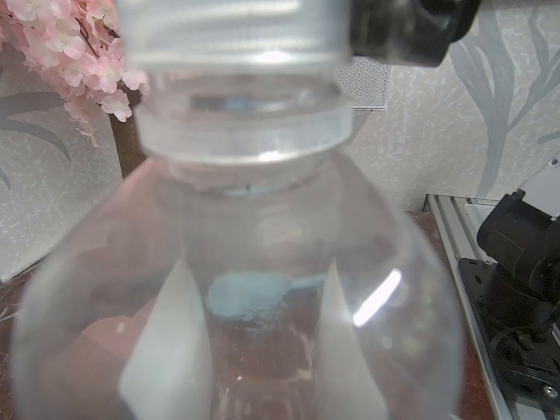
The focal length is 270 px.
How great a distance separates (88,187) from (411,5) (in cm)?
73.6

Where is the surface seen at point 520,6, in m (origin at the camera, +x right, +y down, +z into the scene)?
(0.389, -0.312, 0.462)

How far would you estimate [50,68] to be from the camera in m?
0.300

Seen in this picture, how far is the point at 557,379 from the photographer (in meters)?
0.310

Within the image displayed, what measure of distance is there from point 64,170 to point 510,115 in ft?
2.988

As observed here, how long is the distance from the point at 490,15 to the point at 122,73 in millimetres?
595

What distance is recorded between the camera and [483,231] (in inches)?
13.14

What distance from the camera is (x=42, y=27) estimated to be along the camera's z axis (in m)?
0.259

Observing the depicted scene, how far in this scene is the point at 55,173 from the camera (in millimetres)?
537

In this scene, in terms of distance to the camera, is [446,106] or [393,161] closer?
[446,106]

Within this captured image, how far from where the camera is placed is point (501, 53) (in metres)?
0.498

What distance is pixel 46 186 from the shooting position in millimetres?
524

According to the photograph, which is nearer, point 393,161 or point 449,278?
point 449,278

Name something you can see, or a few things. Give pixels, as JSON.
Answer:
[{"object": "wide bottle", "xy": [235, 294]}]

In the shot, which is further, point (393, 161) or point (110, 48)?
point (393, 161)

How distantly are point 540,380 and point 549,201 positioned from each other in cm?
17.2

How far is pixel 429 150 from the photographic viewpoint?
604 millimetres

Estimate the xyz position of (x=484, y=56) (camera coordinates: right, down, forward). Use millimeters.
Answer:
(363, -259, 505)
